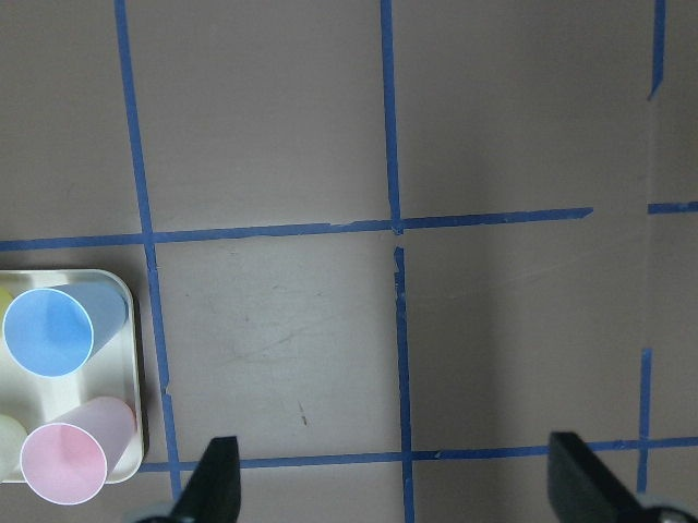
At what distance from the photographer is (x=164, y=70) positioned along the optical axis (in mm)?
467

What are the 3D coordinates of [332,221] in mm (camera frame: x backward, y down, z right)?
(-486, -40, -19)

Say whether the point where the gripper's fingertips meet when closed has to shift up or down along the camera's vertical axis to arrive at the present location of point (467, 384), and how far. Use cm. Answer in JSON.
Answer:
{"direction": "down", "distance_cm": 6.4}

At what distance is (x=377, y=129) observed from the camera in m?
0.472

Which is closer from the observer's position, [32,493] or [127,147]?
[127,147]

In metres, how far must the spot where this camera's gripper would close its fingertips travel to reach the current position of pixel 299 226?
0.346

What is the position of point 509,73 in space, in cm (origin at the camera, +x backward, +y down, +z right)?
(-46.2, -17.4, 14.4)

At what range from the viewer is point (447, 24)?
456 millimetres

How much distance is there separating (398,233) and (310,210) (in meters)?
0.088

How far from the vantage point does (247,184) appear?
48.2cm

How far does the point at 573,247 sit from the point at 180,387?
413 mm

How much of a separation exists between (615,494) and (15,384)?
0.573 m

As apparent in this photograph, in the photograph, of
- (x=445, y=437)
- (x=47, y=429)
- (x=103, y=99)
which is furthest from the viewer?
(x=445, y=437)

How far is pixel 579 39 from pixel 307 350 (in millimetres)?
387

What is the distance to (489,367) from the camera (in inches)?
19.93

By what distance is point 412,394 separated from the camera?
512 mm

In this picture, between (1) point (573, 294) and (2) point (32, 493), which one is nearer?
(1) point (573, 294)

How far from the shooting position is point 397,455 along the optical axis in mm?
522

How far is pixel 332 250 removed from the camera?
19.31 inches

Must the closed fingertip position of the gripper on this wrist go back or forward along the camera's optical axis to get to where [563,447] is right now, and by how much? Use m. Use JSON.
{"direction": "back", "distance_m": 0.025}

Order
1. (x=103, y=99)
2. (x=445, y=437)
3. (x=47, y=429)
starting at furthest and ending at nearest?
(x=445, y=437), (x=103, y=99), (x=47, y=429)

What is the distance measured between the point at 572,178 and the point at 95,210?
1.495ft

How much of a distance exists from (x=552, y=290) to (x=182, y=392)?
0.383 m

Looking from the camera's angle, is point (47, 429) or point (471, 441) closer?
point (47, 429)

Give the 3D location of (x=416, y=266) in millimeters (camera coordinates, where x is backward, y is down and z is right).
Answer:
(-491, 3, 62)

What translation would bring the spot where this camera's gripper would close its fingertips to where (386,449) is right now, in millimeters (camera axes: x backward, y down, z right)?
(-361, 134, 23)

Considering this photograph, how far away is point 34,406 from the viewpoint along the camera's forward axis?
1.698 feet
